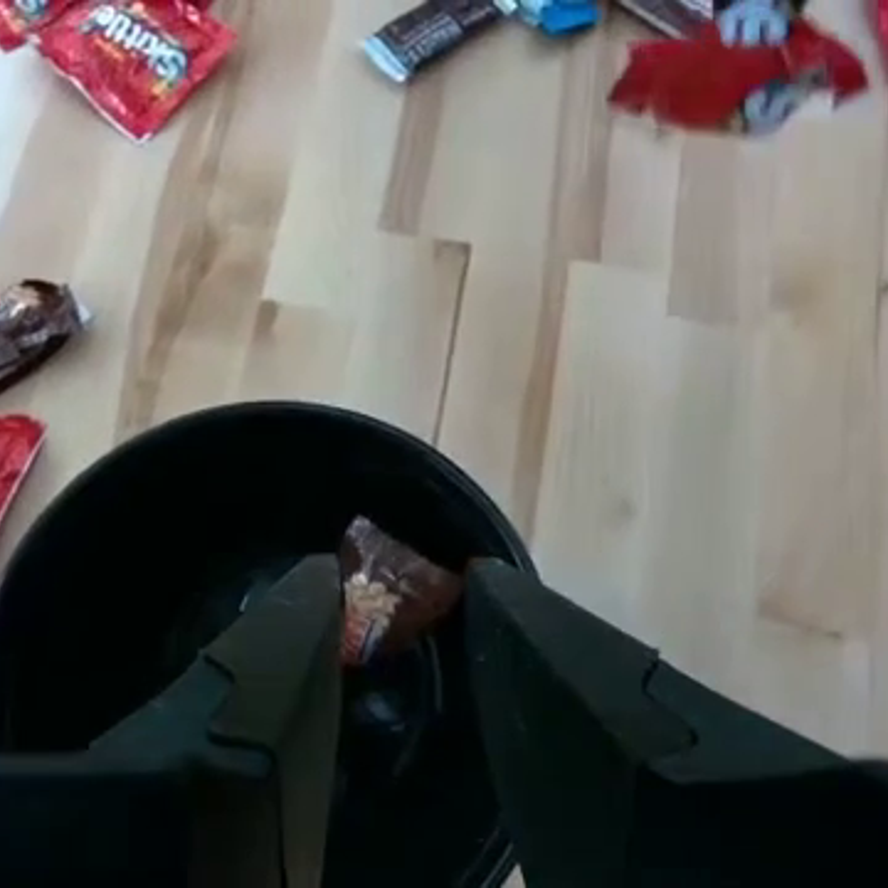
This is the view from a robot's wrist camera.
fingers-to-small brown candy @ column 388, row 593 vertical offset, gripper frame = Down: 7 centimetres.
